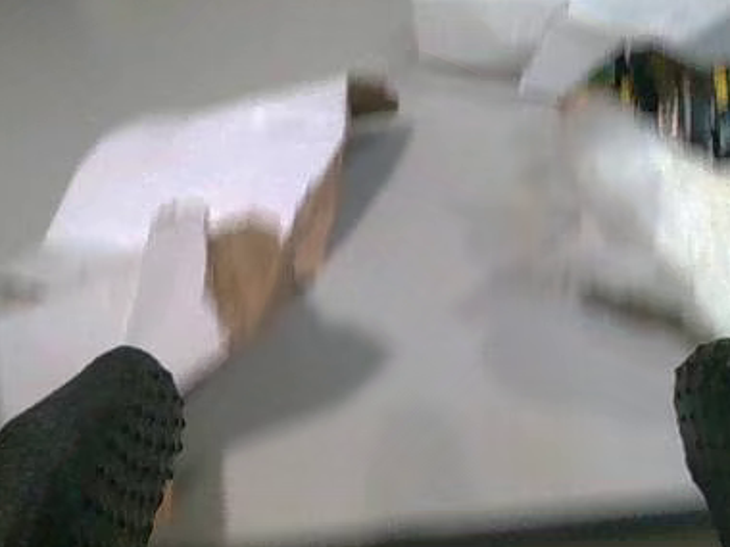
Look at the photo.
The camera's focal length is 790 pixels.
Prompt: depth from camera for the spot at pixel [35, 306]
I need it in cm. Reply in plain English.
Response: The spot at pixel [35, 306] sits 25.6 centimetres from the camera.

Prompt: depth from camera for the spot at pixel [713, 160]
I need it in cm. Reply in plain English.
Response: The spot at pixel [713, 160] sits 23.8 centimetres from the camera.

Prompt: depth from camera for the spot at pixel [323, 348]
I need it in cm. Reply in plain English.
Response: The spot at pixel [323, 348] sits 21.5 centimetres from the camera.

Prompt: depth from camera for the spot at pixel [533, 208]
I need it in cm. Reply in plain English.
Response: The spot at pixel [533, 208] sits 24.5 centimetres from the camera.

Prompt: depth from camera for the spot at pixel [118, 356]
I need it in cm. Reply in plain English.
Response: The spot at pixel [118, 356] sits 9.2 centimetres from the camera.

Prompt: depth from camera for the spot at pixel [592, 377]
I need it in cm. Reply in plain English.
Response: The spot at pixel [592, 377] sits 18.9 centimetres from the camera.

